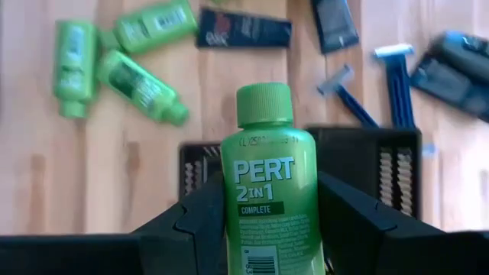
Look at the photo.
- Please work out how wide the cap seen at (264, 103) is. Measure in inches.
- 0.6 in.
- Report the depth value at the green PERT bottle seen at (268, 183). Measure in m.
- 0.086 m.
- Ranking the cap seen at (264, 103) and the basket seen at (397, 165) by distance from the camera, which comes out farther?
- The basket.
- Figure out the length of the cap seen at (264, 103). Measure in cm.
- 2.2 cm.
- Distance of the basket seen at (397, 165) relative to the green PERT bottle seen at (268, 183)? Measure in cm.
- 21.0 cm.
